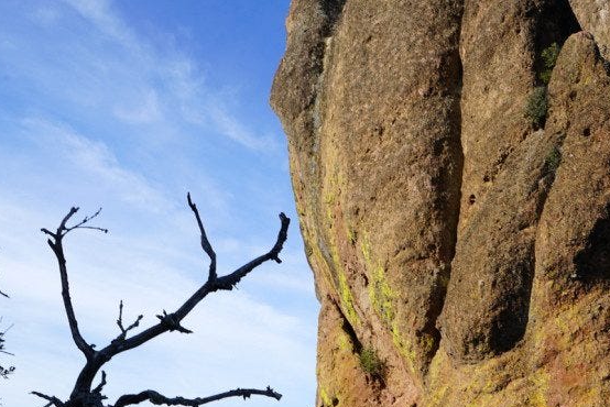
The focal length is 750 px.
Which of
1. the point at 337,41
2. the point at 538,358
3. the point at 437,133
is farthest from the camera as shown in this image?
the point at 337,41

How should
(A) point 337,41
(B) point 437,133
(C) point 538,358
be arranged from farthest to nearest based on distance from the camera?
1. (A) point 337,41
2. (B) point 437,133
3. (C) point 538,358

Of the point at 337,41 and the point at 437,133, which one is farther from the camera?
the point at 337,41

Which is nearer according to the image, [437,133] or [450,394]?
[450,394]

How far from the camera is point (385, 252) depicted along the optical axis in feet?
68.4

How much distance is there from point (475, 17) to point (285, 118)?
823cm

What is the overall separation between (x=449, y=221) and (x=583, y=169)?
4409 millimetres

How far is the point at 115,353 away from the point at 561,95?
13739mm

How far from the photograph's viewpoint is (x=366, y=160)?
22.1 m

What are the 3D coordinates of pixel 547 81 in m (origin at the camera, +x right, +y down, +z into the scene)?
(6.08, -3.02, 19.08)

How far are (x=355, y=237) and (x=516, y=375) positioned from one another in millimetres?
7192

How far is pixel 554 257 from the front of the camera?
16.1 metres

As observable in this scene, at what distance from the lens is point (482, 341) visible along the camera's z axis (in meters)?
17.0

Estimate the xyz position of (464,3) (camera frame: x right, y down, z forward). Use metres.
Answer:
(4.72, -5.90, 22.74)

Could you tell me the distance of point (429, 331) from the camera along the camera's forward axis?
775 inches

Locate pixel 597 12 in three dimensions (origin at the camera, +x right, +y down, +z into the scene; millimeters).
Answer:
(10123, -6580, 26597)

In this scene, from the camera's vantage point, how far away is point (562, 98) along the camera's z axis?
17.9 metres

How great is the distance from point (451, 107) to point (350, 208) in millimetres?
4062

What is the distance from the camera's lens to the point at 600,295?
15679mm

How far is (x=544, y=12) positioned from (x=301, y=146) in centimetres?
933

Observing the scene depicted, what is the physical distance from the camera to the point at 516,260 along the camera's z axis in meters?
17.0

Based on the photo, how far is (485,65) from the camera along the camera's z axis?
20.5 metres

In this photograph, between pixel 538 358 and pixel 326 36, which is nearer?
pixel 538 358
